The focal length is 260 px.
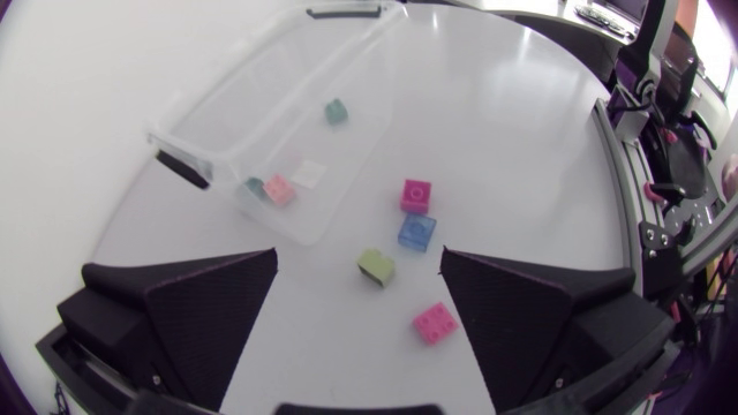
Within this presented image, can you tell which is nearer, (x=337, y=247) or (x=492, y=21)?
(x=337, y=247)

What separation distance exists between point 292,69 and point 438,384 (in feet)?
1.46

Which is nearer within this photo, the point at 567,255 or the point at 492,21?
the point at 567,255

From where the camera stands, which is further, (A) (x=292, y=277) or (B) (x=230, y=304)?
(A) (x=292, y=277)

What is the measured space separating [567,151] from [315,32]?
0.43 meters

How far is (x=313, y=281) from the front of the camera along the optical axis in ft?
0.87

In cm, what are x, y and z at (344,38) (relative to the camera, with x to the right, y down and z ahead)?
(-2.0, -21.4, 33.1)

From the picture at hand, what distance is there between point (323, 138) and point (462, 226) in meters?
0.18

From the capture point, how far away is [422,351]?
207mm

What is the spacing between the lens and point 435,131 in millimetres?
363

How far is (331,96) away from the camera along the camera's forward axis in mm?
201

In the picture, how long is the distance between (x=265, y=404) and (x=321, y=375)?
74 millimetres

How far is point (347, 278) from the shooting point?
26.2cm

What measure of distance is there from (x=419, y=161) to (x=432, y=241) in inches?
4.43

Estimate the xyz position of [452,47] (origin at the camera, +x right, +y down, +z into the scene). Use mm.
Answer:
(220, -327, 519)

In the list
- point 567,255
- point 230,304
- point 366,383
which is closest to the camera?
point 230,304

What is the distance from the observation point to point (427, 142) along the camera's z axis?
35.3 centimetres

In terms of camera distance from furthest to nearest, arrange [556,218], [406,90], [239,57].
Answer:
1. [406,90]
2. [239,57]
3. [556,218]

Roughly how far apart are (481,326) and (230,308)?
79mm

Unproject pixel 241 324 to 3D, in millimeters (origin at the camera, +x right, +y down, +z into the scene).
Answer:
(-37, 44, 69)

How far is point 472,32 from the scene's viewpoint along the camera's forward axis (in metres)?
0.57

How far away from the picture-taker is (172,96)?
1.564 feet

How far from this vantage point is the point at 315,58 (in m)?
0.37
